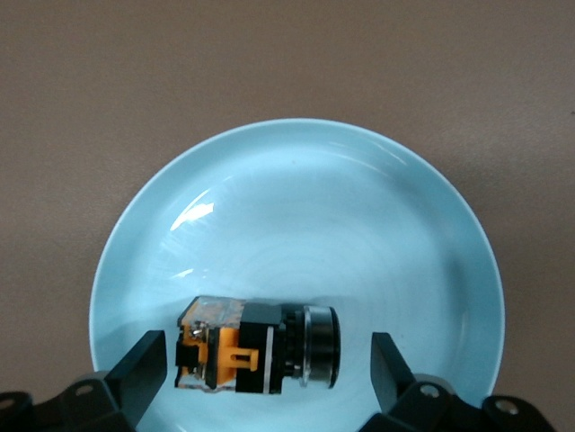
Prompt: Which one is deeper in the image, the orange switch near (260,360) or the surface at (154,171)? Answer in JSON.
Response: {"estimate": "surface at (154,171)"}

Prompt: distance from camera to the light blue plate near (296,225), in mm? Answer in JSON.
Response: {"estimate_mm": 165}

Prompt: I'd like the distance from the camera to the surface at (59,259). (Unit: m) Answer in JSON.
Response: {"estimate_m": 0.168}

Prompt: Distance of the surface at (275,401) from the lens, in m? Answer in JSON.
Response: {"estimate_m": 0.171}

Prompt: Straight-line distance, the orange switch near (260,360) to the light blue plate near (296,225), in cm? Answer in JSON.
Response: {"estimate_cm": 6.2}

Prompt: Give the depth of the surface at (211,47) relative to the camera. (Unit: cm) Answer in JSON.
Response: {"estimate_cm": 16.5}

